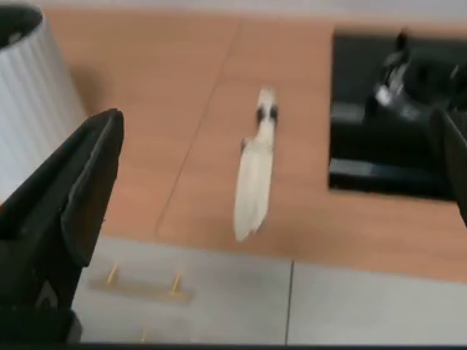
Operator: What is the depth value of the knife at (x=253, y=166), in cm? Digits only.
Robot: 52.1
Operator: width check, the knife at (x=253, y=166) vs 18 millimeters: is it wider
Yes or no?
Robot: Yes
